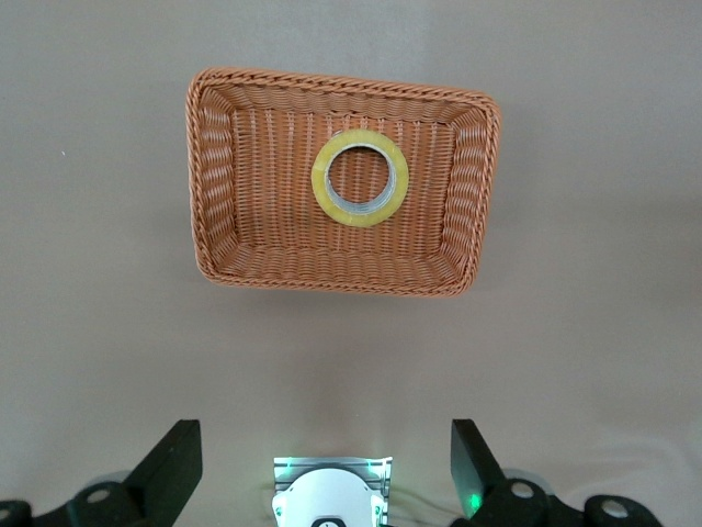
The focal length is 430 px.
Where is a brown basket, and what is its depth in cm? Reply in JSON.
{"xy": [259, 125], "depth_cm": 50.9}
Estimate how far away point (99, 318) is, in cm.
58.8
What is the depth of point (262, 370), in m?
0.63
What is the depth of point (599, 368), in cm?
66.0
